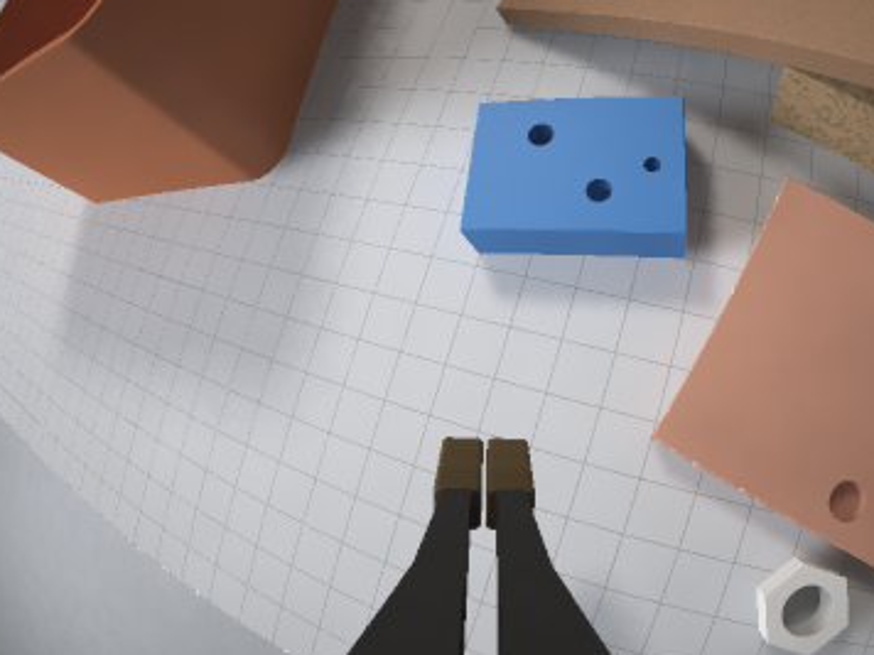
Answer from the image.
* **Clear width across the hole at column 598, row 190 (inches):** 0.3
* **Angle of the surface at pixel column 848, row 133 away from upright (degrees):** 0
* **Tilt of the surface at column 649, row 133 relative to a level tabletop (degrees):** 0
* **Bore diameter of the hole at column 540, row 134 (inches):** 0.4
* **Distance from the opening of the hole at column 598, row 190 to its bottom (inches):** 0.3
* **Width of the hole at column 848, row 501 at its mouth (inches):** 0.5
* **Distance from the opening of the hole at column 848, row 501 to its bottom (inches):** 0.2
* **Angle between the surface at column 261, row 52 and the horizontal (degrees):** 90
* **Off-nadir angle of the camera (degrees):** 26
